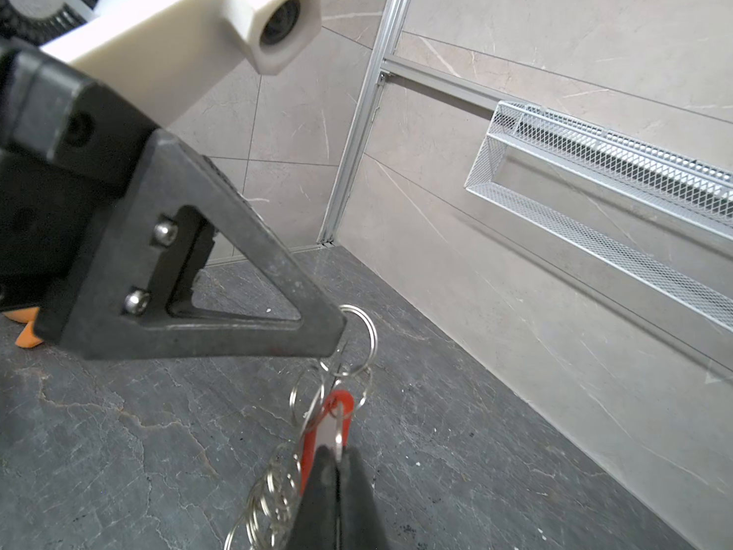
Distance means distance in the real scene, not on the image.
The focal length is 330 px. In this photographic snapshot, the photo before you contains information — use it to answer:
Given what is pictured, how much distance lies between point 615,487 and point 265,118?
2.826 feet

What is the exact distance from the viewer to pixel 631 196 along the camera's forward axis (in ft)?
1.45

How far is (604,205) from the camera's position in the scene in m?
0.57

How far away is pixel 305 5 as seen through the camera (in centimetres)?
11.5

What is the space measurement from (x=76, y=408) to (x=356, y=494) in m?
0.44

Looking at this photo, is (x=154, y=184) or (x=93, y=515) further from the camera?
(x=93, y=515)

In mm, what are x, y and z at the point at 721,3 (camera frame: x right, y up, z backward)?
(447, 322, -462)

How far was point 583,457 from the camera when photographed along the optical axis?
1.954ft

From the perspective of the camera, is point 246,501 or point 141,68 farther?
point 246,501

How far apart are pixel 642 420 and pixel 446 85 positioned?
648mm

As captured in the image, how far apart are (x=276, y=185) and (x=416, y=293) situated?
0.41 meters

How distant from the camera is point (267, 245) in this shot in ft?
0.34

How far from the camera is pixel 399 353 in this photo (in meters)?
0.63

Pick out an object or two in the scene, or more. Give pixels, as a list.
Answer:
- looped silver chain [268,500]
- glossy red key tag [344,404]

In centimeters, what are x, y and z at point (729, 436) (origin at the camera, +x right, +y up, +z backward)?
(50.8, -21.2, -51.8)

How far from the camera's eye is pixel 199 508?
325mm

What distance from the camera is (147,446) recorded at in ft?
1.14

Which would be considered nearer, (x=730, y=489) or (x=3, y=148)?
(x=3, y=148)
